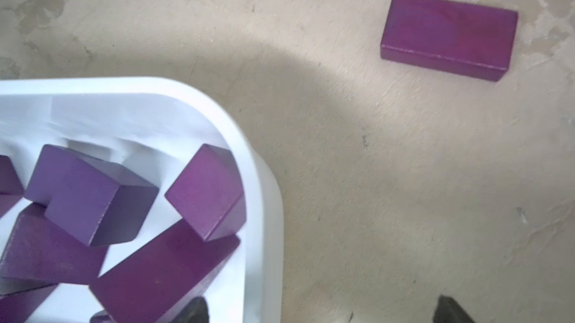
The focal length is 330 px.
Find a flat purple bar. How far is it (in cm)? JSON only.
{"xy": [449, 36], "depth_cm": 15.7}
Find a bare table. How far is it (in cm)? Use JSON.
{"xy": [517, 200], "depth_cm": 15.2}
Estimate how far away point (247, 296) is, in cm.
10.0
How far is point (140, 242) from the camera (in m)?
0.177
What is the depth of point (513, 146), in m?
0.157
